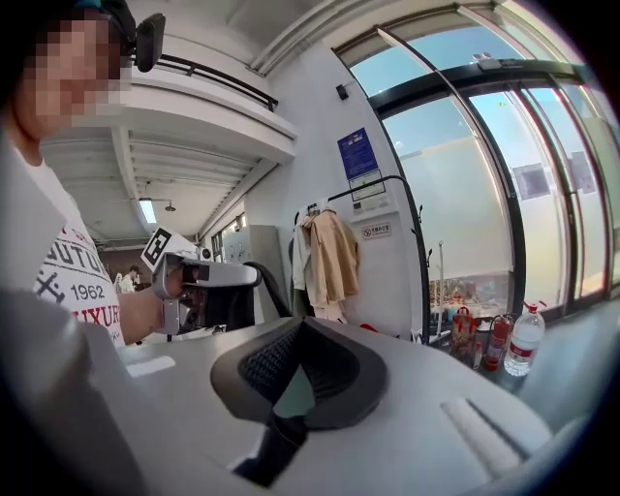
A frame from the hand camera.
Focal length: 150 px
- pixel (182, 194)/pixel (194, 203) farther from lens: pixel (194, 203)
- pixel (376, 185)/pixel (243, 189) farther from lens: pixel (243, 189)
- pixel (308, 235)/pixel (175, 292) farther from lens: pixel (308, 235)
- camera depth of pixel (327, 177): 144 centimetres
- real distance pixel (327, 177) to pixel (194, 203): 314 centimetres
